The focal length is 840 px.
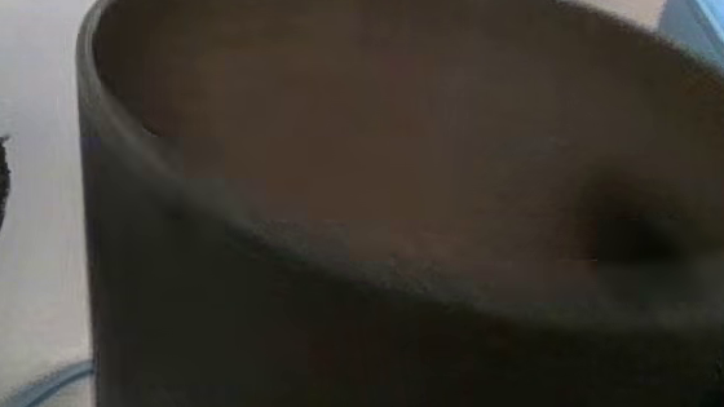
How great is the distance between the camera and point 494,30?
0.392 ft

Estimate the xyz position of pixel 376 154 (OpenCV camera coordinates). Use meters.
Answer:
(0.002, -0.008, 0.130)

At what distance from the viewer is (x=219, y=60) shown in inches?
4.58

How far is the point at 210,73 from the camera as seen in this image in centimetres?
11.6

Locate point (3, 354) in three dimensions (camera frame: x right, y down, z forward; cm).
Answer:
(-7.7, 3.3, 17.2)

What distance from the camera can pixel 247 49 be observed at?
4.65 inches

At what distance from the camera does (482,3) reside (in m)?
0.12

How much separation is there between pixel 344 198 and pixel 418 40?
0.090 ft

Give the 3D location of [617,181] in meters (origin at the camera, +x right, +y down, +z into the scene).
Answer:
(0.032, -0.003, 0.115)

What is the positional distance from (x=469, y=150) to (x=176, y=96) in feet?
0.14

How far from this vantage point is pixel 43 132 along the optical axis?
0.15m

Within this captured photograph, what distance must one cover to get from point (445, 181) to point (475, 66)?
0.058 feet

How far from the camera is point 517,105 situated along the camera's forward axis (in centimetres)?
12.1

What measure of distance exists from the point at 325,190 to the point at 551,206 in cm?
3.4

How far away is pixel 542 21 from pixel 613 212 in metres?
0.03

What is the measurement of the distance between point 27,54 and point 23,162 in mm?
22

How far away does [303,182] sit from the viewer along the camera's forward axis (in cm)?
13.2

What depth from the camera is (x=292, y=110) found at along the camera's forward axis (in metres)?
0.12
